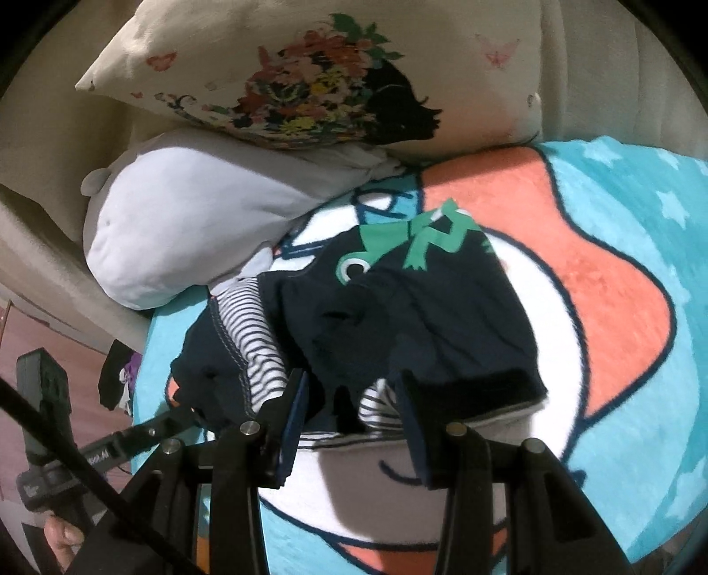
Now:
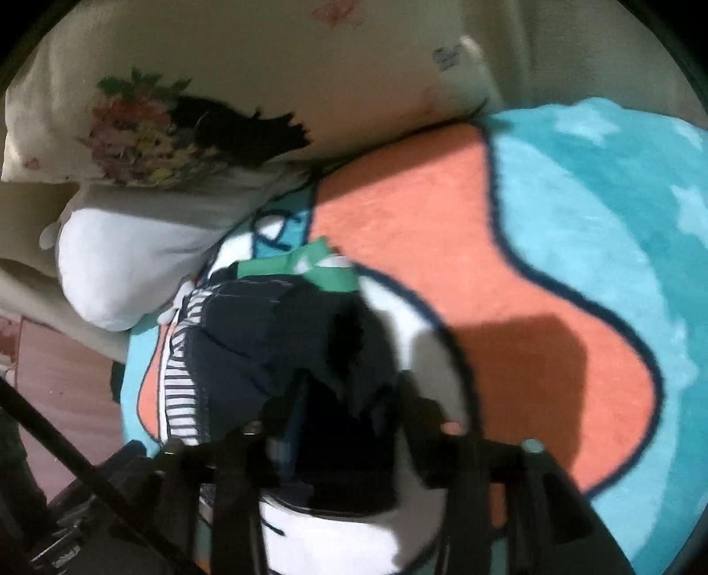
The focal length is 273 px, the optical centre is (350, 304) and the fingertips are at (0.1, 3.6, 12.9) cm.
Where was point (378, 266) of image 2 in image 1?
[493, 226]
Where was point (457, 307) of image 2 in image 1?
[550, 252]
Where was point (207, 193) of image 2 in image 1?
[313, 163]
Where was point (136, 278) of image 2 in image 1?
[214, 232]
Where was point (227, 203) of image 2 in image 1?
[333, 175]
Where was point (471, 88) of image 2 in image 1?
[533, 123]
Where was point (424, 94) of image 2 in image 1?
[513, 122]
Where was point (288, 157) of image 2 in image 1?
[400, 147]
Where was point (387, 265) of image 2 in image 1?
[499, 226]
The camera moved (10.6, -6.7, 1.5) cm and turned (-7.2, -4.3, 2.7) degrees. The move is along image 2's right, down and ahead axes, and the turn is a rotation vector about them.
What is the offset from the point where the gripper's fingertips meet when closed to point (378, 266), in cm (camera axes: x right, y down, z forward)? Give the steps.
Same point in image 1: (493, 226)
Lens distortion: too large to triangulate
Depth by eye ~ 15.5 cm
Right of the camera = (x - centre x) * depth / focal length = (378 - 350) * 15.5 / 273 = 1.6 cm
Down from the camera = (y - centre y) * depth / focal length = (266 - 304) * 15.5 / 273 = -2.2 cm
Offset = (right, down, depth) - fingertips = (1.6, -2.2, 15.5) - (0.1, 3.6, 12.9) = (1.5, -5.8, 2.6) cm
Between the fingers? no
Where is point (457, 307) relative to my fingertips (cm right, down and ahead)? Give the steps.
Same point in image 1: (550, 252)
Lens distortion: too large to triangulate
Depth by eye ~ 12.8 cm
Right of the camera ~ 5.3 cm
Down from the camera ~ 0.1 cm
Offset = (right, down, depth) - fingertips = (5.3, 0.1, 12.8) - (0.1, 3.6, 12.9) = (5.2, -3.5, -0.1) cm
Between the fingers? no
